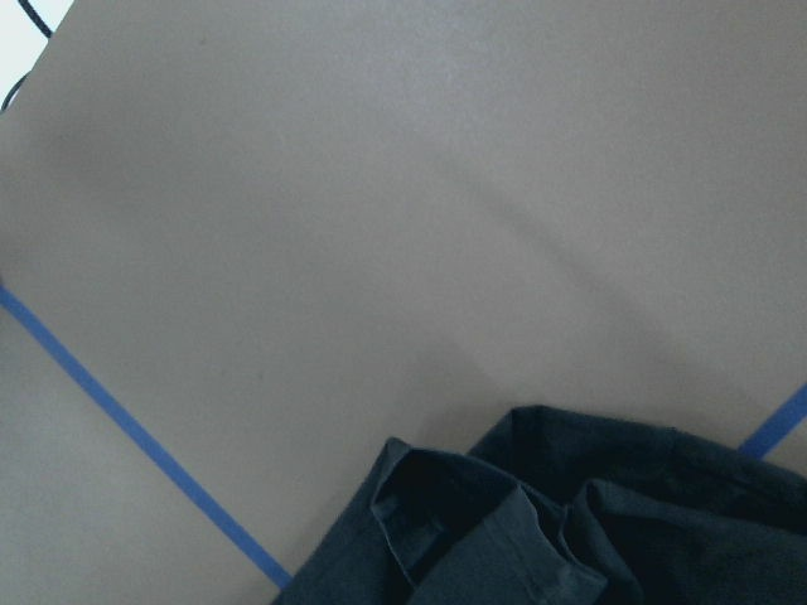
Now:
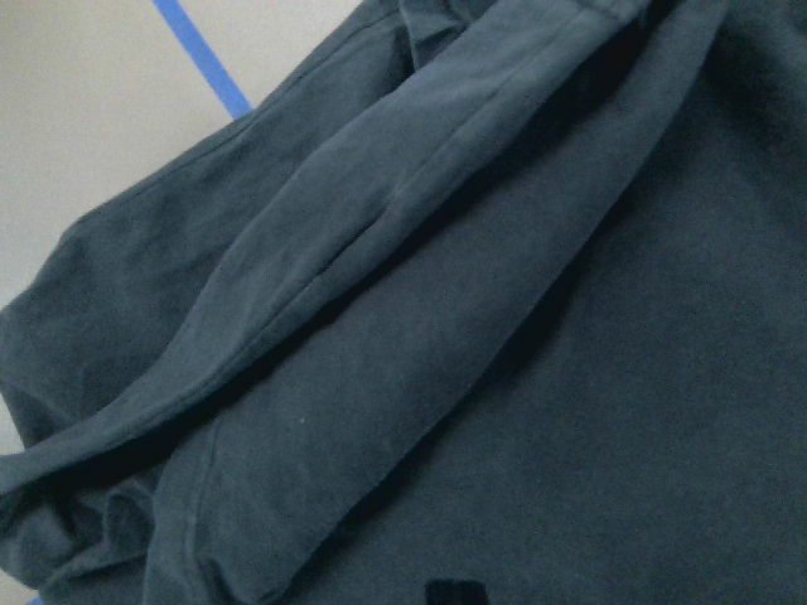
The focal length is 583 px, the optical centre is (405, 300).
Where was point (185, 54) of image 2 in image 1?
[203, 518]
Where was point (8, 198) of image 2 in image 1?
out of view
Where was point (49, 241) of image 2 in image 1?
out of view
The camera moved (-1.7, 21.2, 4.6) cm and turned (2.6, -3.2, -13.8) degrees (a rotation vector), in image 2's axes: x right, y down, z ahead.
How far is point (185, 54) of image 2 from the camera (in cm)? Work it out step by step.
Match in image 1: (203, 518)
Lens distortion: small
Without the rotation = (203, 518) rotated by (-2.6, 3.2, 13.8) degrees = (187, 493)
Parallax in y = 493 - 54 = 439 px
Pixels from centre = 493 - 300 = 193 px
Depth = (focal length * move down - pixels from centre * move ahead) / parallax = (583 * 21.2 - 193 * 4.6) / 439 = (12359.6 - 887.8) / 439 = 11471.8 / 439 = 26.1 cm
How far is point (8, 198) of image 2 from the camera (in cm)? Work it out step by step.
Match in image 1: out of view, so can't triangulate
Estimated depth: about 28.6 cm
